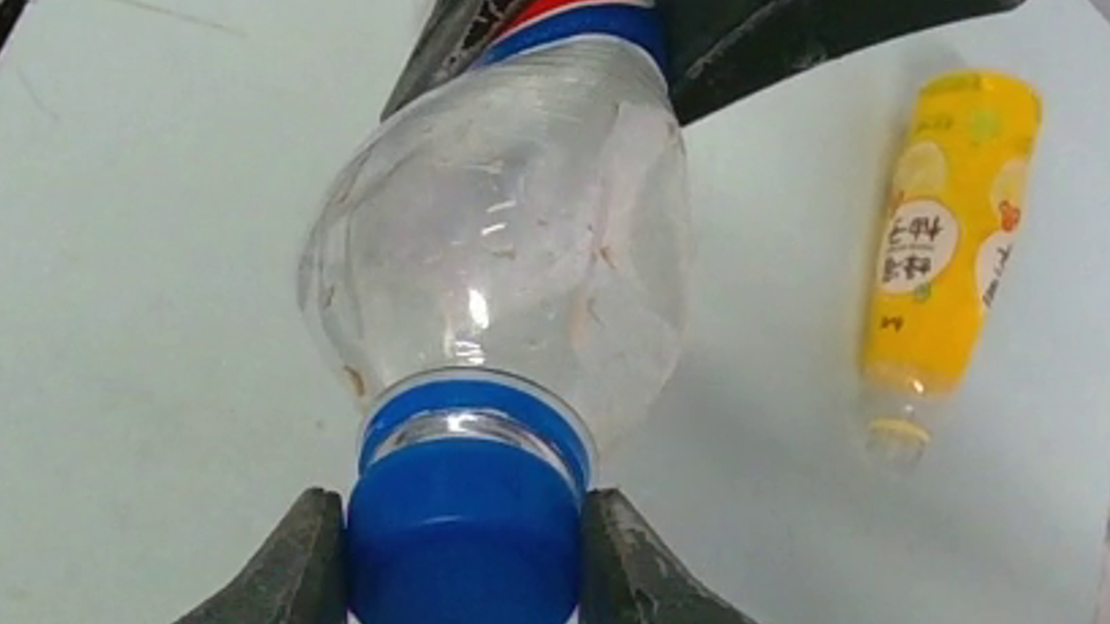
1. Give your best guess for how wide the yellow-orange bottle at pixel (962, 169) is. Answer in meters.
I'd put it at 0.063 meters.
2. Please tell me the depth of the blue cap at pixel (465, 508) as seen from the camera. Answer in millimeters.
Roughly 134 millimeters from the viewpoint.
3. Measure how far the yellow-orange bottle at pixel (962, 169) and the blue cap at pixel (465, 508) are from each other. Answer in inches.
Straight line: 21.7 inches.
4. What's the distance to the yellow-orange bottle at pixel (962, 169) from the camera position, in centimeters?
That's 60.6 centimeters.
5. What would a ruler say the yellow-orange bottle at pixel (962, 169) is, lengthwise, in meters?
I'd guess 0.213 meters.
